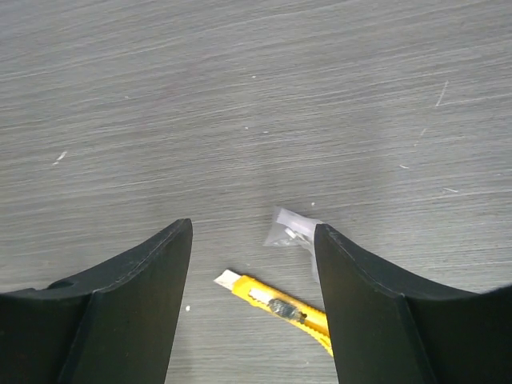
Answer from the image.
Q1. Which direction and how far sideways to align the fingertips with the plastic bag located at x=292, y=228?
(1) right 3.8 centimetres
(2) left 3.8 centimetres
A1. 1

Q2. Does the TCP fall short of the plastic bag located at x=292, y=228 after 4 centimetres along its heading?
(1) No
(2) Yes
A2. 2

